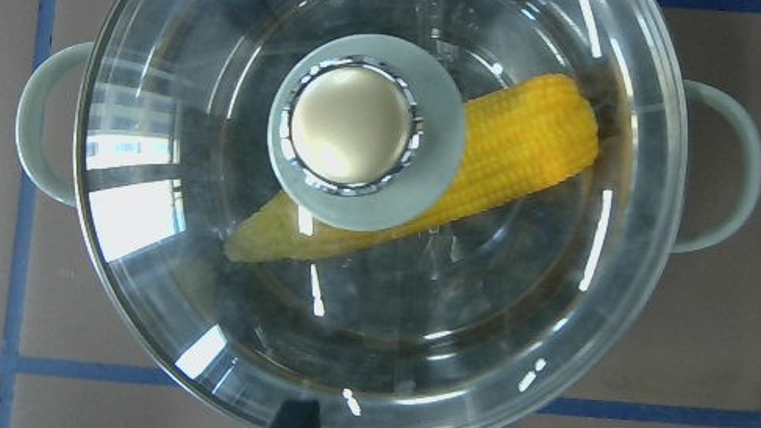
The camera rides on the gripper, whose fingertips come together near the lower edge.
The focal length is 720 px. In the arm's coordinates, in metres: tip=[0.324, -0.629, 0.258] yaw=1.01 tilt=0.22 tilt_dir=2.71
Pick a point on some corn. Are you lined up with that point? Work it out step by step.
Corn: pixel (532, 130)
Where the gripper would land: (523, 328)
Error right in the image ~ 0.006 m
Error up in the image ~ 0.083 m
Image right, in the arm's axes = (cos(yaw), sin(yaw)) = (cos(1.01), sin(1.01)) = (0.532, 0.847)
Image up, in the arm's axes = (-sin(yaw), cos(yaw)) = (-0.847, 0.532)
Move = error right * image right + error up * image up = 0.006 * (0.532, 0.847) + 0.083 * (-0.847, 0.532) = (-0.067, 0.049) m
New position = tip + move = (0.324, -0.629) + (-0.067, 0.049) = (0.257, -0.580) m
Distance to move = sqrt((-0.067)**2 + 0.049**2) = 0.083 m
Lined up (within 0.02 m)? 0.083 >= 0.02, so no
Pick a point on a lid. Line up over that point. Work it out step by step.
Lid: pixel (319, 28)
Where the gripper would land: (523, 328)
Error right in the image ~ -0.097 m
Error up in the image ~ 0.139 m
Image right, in the arm's axes = (cos(yaw), sin(yaw)) = (cos(1.01), sin(1.01)) = (0.532, 0.847)
Image up, in the arm's axes = (-sin(yaw), cos(yaw)) = (-0.847, 0.532)
Move = error right * image right + error up * image up = -0.097 * (0.532, 0.847) + 0.139 * (-0.847, 0.532) = (-0.169, -0.008) m
New position = tip + move = (0.324, -0.629) + (-0.169, -0.008) = (0.155, -0.637) m
Distance to move = sqrt((-0.169)**2 + (-0.008)**2) = 0.169 m
Already lined up (within 0.02 m)? 0.169 >= 0.02, so no
